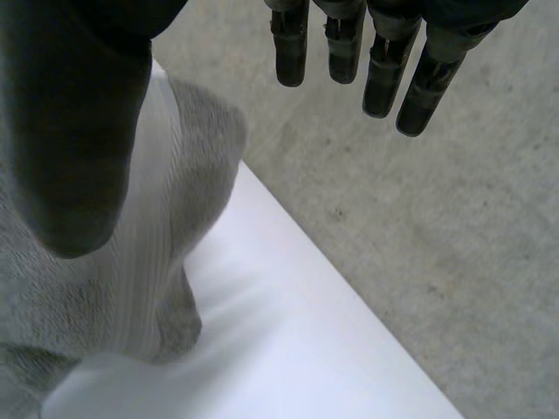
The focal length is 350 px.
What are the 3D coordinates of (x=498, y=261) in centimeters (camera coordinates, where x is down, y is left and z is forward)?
(8.7, -35.0, 53.9)

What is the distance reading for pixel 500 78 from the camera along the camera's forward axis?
523 mm

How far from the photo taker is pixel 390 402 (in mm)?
485

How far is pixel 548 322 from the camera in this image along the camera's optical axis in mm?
515

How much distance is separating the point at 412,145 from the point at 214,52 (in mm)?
456

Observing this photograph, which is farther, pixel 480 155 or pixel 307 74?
pixel 307 74

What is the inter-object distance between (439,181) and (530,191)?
127mm

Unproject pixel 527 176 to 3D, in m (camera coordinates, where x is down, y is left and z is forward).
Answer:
(-0.045, -0.381, 0.516)

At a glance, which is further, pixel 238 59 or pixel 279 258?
pixel 238 59

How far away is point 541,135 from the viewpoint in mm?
506

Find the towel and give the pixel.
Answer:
[52,289]

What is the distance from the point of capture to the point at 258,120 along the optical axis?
702 mm

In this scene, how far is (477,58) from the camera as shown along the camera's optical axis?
21.04 inches

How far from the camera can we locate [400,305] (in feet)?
1.984

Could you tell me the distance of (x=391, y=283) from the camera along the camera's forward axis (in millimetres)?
609

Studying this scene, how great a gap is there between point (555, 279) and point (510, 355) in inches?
5.45

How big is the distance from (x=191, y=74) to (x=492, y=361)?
0.794 metres
